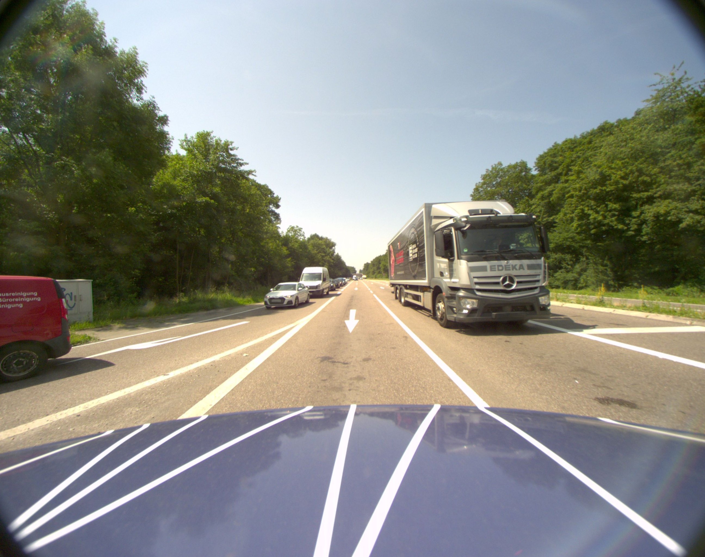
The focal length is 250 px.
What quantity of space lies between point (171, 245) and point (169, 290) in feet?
46.6

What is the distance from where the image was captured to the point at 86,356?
6025mm

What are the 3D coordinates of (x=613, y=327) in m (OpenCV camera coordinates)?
(7.29, 1.30, 6.96)

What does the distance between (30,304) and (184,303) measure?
40.1 ft

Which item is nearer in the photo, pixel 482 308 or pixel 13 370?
pixel 13 370

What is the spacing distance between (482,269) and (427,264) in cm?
222

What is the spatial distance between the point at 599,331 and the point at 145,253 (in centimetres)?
1992

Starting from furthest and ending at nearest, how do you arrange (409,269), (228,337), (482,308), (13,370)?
(409,269), (228,337), (482,308), (13,370)

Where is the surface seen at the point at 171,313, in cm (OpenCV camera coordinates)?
(-901, 161, 1223)

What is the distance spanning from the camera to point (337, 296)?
22669 millimetres

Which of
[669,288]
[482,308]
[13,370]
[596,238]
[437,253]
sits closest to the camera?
[13,370]

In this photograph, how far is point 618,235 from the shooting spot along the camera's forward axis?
860 inches

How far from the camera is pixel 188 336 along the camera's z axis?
26.0ft

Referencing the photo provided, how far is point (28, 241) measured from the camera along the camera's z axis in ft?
30.7

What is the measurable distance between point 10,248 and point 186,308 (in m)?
6.05

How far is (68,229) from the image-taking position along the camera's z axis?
1214 centimetres

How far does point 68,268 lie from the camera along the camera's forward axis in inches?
403

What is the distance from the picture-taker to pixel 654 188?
1960cm

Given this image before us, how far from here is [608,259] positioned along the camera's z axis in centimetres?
2332

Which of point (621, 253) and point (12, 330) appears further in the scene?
point (621, 253)

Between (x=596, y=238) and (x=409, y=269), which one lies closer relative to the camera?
(x=409, y=269)

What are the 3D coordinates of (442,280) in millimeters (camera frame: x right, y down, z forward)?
(2540, -21, 7093)

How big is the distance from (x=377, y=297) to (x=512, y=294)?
44.7ft
